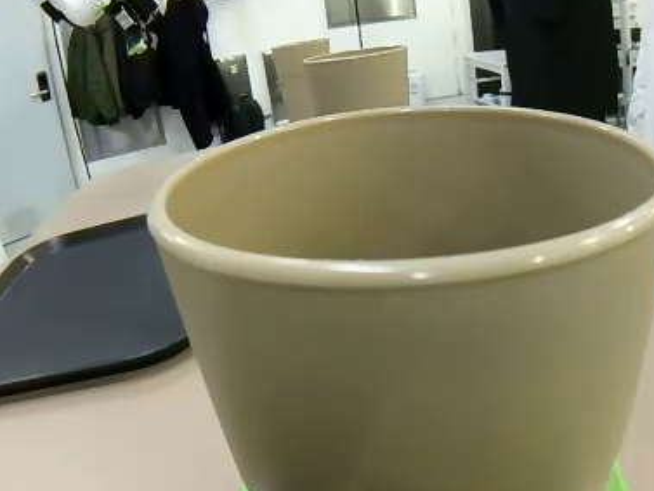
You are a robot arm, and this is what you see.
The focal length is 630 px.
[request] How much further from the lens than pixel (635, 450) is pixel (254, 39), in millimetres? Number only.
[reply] 3848
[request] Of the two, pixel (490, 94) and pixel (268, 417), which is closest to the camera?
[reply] pixel (268, 417)
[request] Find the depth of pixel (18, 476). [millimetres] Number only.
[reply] 318
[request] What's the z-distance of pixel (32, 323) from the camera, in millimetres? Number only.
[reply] 518
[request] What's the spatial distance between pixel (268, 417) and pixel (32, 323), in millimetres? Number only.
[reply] 513
